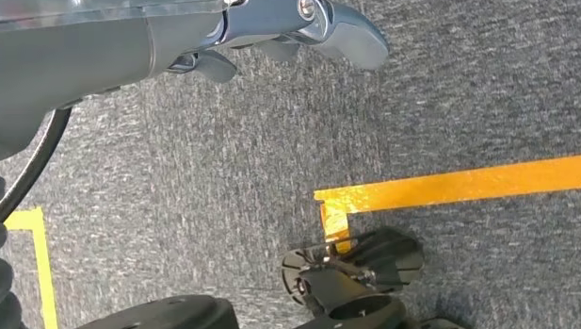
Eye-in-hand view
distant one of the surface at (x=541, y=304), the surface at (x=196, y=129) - The surface at (x=196, y=129)
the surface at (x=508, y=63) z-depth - 0.522 metres
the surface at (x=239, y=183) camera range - 0.705 metres
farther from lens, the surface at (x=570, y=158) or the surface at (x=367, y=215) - The surface at (x=367, y=215)
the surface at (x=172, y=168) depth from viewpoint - 0.759 metres
